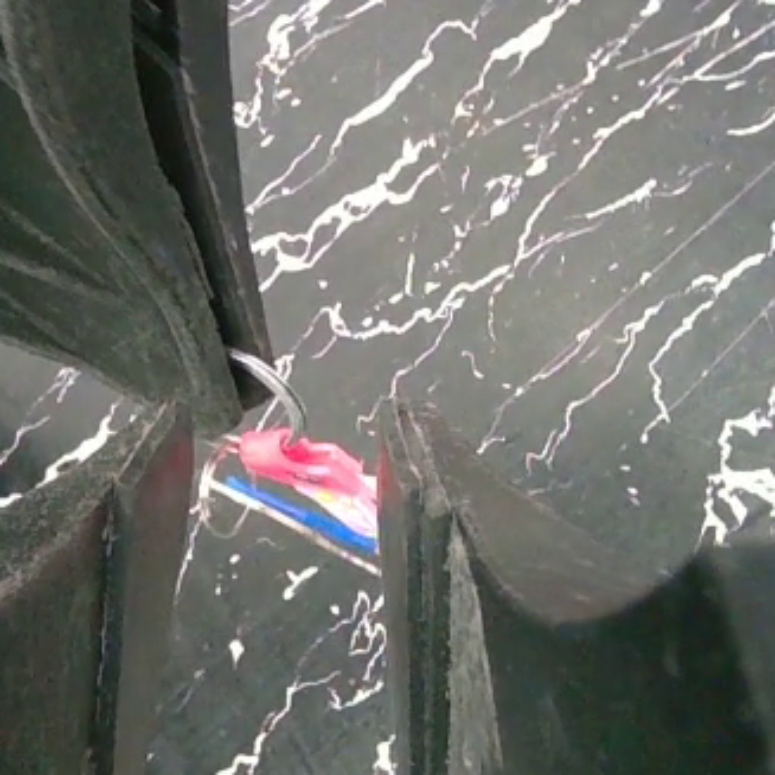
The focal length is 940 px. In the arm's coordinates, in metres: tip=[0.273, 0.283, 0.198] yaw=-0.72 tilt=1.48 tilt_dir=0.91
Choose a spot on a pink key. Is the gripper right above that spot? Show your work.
Pink key: pixel (297, 458)
Going straight down, the gripper lands at: (282, 412)
Error right in the image ≈ -0.014 m
Error up in the image ≈ 0.007 m, after correcting for the viewing angle (in raw pixels, the point is below the landing spot)
Image right, in the arm's axes = (cos(yaw), sin(yaw)) = (cos(-0.72), sin(-0.72)) = (0.752, -0.659)
Image up, in the arm's axes = (-sin(yaw), cos(yaw)) = (0.659, 0.752)
Move = error right × image right + error up × image up = -0.014 × (0.752, -0.659) + 0.007 × (0.659, 0.752) = (-0.006, 0.014) m
Goal = tip + move = (0.273, 0.283) + (-0.006, 0.014) = (0.267, 0.297) m
Distance to move = √((-0.006)² + 0.014²) = 0.015 m
Lined up (within 0.02 m)? 0.015 < 0.02, so yes
